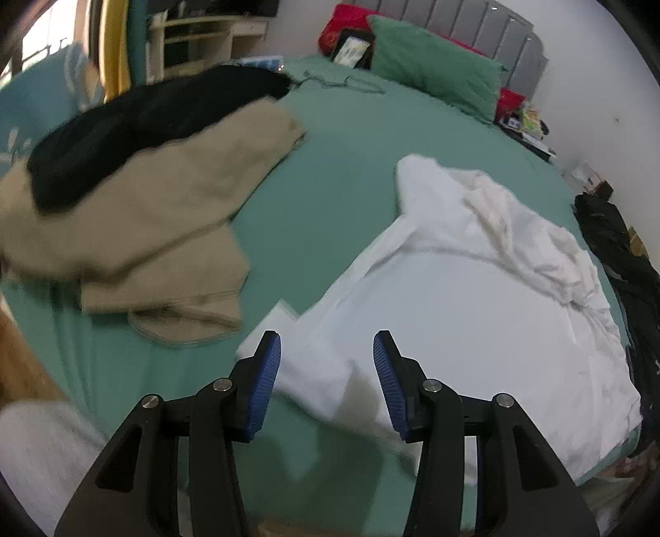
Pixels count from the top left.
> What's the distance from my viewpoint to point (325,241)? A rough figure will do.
211 mm
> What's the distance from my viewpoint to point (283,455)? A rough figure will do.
112 mm
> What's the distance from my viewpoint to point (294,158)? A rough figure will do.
284 mm
